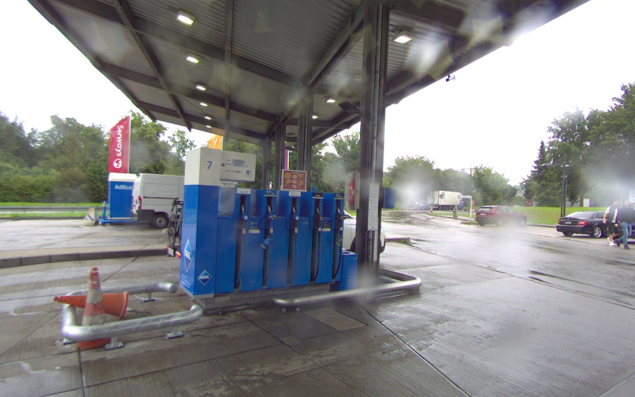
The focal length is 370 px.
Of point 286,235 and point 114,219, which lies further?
point 114,219

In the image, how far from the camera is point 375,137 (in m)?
6.50

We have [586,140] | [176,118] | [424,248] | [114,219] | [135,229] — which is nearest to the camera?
[424,248]

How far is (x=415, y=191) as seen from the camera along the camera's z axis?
80512mm

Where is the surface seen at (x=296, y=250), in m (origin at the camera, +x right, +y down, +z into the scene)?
(-0.31, 0.73, 5.39)

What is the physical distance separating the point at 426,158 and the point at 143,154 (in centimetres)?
5741

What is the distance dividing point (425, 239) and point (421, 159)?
6907cm

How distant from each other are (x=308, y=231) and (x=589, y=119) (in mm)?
56658

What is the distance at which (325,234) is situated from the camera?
5660mm

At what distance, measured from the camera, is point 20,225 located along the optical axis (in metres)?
15.5

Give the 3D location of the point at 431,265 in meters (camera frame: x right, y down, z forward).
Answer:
(2.47, 1.41, 8.18)

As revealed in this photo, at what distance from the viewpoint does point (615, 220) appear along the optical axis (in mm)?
15255

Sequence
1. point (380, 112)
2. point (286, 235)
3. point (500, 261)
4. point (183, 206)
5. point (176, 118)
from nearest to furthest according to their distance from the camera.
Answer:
point (183, 206)
point (286, 235)
point (380, 112)
point (500, 261)
point (176, 118)

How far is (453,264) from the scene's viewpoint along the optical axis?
852cm

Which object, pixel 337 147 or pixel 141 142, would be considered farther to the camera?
pixel 337 147

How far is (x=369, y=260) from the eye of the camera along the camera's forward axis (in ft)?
21.5

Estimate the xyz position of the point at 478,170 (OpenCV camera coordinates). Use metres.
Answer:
(33.34, -5.63, 77.90)

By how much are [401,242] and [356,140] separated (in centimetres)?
655

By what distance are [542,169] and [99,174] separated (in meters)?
51.7

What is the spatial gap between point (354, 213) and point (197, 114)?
17.0 m

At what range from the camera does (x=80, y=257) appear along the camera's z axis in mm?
8019

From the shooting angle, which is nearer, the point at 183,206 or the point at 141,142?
the point at 183,206

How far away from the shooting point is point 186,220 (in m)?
4.79
